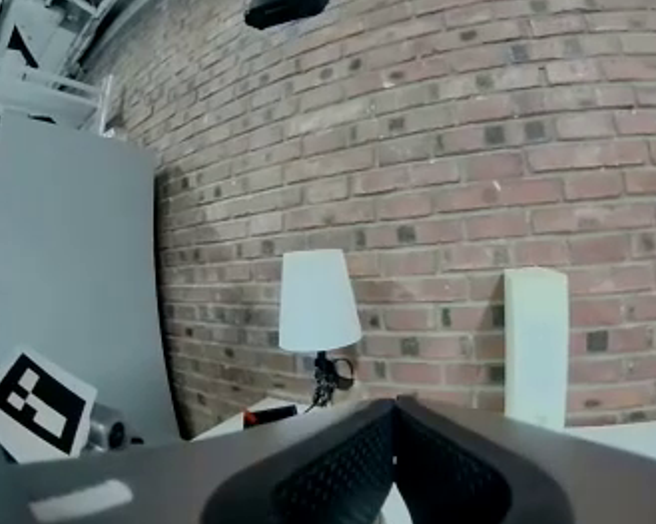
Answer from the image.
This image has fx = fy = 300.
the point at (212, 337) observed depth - 91 centimeters
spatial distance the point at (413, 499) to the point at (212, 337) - 92 centimeters
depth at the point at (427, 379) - 58 centimeters
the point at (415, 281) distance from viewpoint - 58 centimeters
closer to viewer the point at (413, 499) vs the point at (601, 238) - the point at (413, 499)
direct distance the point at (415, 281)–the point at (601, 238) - 37 centimeters
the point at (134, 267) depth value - 89 centimeters
